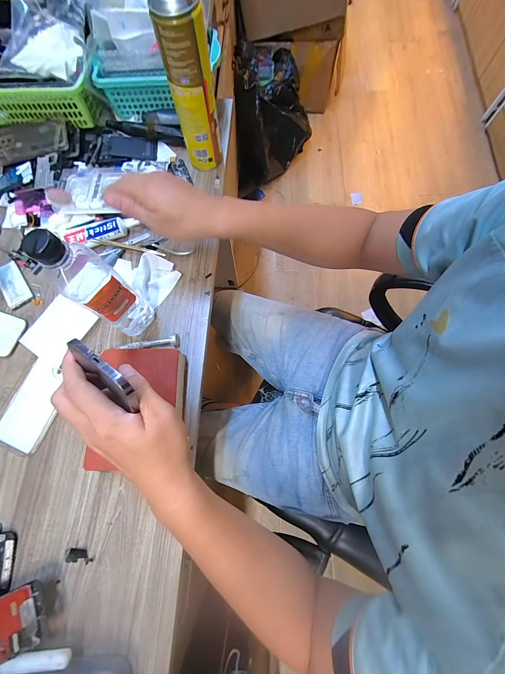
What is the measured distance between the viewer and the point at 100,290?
292mm

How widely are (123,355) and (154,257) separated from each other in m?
0.171

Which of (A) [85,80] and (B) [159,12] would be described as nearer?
(B) [159,12]

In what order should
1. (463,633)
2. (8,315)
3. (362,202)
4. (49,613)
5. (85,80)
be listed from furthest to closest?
(362,202), (85,80), (8,315), (49,613), (463,633)

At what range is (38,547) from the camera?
0.322 m

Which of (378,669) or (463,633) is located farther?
(378,669)

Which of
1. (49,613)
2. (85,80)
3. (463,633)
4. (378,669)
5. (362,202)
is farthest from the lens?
(362,202)

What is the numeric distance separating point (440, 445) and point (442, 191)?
1632mm

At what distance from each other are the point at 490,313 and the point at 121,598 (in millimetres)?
518

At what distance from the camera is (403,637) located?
0.191 meters

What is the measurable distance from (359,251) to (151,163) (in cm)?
41.6

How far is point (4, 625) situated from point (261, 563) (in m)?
0.307

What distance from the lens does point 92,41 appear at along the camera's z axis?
497 millimetres

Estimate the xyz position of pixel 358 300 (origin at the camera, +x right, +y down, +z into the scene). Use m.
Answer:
(0.502, -0.164, 1.219)

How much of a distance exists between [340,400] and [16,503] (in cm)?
48.6

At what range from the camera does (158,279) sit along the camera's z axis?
42.9 centimetres

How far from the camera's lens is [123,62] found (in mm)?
467

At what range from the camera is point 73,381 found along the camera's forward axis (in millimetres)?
224

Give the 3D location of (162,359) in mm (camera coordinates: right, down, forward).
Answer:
(-127, 34, 357)

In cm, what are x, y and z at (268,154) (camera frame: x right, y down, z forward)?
(8.0, -90.0, 131.7)

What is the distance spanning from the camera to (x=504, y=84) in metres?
1.313

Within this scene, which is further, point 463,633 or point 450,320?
point 450,320

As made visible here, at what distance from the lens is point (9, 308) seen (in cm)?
42.3
